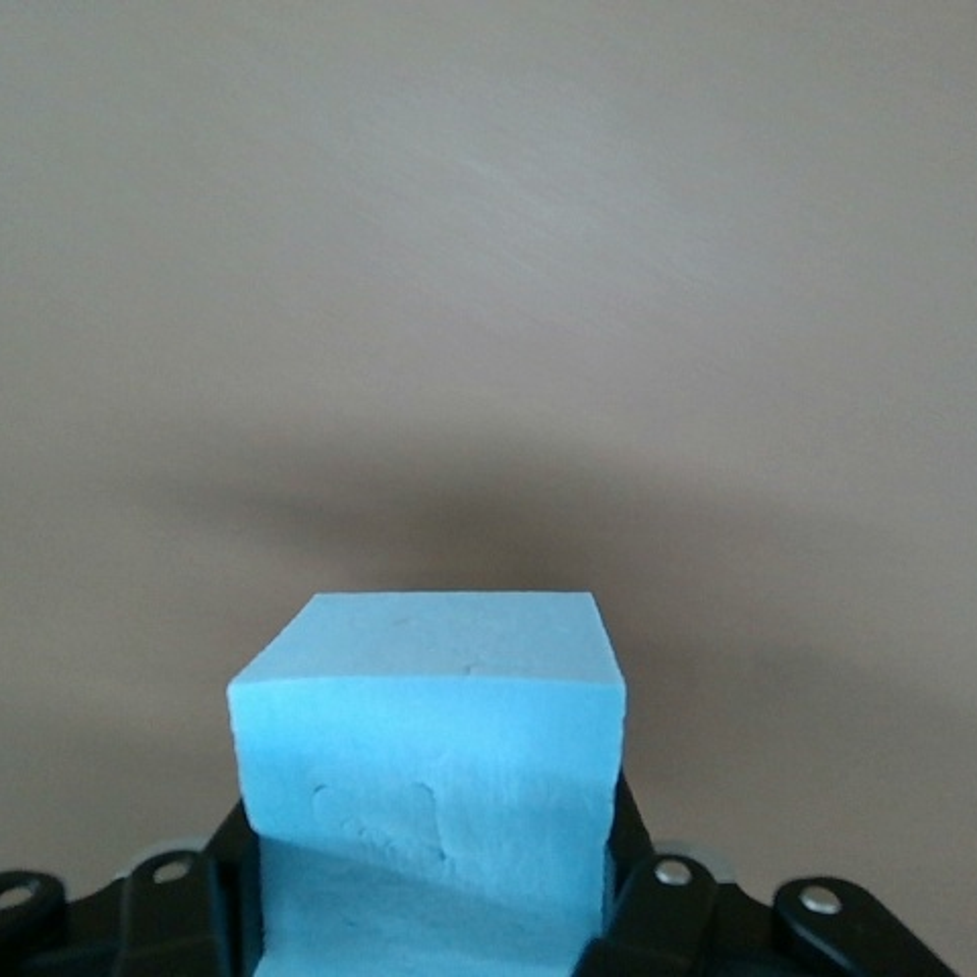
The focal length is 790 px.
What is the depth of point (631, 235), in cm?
22.0
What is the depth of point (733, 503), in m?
0.23
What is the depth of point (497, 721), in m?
0.12
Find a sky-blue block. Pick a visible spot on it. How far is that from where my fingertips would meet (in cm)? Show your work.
Where the fingertips would meet: at (443, 795), depth ≈ 16.4 cm
Sky-blue block: at (430, 737), depth ≈ 12.2 cm
Ahead = object depth − fingertip depth = 12.2 − 16.4 = -4.2 cm
Right of the fingertips ≈ 0.1 cm
Down from the fingertips ≈ -2.5 cm
Total distance = √(ahead² + right² + down²) = √((-4.2)² + 0.1² + (-2.5)²) = 4.9 cm
